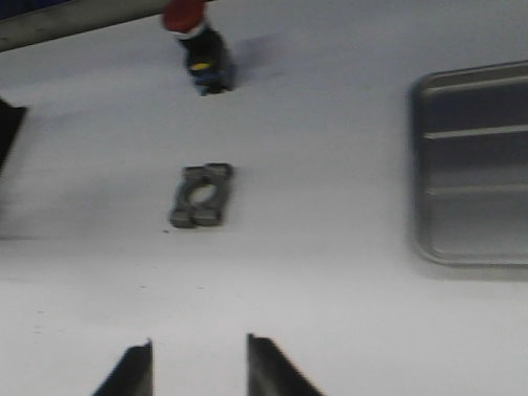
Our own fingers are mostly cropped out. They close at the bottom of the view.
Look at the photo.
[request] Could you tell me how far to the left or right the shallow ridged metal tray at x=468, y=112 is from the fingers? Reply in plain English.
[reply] With respect to the gripper tips, the lateral displacement of the shallow ridged metal tray at x=468, y=112 is 180 mm right.
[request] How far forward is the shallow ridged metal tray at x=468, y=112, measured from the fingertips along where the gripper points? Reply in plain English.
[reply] In the pointing direction, the distance still to close between the jaws and the shallow ridged metal tray at x=468, y=112 is 256 mm.
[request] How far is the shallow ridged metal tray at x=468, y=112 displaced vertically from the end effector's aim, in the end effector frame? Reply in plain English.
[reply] In the eye-in-hand camera, the up/down gap between the gripper's aim and the shallow ridged metal tray at x=468, y=112 is 29 mm up.
